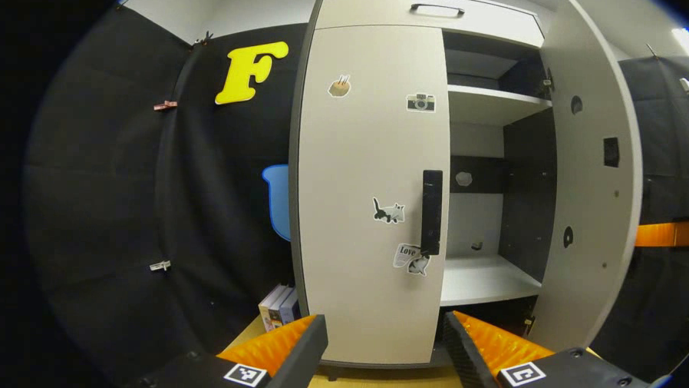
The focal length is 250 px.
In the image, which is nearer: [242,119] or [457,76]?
[457,76]

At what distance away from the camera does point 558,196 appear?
1.144 ft

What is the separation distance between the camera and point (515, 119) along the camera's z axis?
51.0 cm

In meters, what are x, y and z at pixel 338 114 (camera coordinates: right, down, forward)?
(-0.014, -0.157, 0.406)

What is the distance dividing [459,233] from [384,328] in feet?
1.307

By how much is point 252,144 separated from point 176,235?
1.733 ft

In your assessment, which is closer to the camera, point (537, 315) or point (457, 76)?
point (537, 315)

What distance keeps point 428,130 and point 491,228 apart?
1.490 ft

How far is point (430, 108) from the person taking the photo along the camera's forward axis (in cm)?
37.8

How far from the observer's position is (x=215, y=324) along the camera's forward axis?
90.8 cm

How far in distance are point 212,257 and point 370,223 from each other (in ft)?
2.614

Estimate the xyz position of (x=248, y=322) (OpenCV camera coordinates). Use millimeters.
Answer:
(-468, 647, 922)

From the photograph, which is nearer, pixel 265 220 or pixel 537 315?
pixel 537 315

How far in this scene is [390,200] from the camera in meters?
0.398

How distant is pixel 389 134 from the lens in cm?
39.3

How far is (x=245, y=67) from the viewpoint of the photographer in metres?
0.825

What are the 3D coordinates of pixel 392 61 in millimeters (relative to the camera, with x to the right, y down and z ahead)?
(77, -276, 385)

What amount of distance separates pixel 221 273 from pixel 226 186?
16.16 inches

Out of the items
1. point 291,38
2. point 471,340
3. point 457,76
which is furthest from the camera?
point 291,38

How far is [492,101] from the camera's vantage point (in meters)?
0.417

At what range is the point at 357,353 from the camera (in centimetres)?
43.2

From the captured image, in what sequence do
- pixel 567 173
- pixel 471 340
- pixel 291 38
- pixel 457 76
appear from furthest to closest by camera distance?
1. pixel 291 38
2. pixel 457 76
3. pixel 567 173
4. pixel 471 340

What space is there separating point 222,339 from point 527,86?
1622 mm
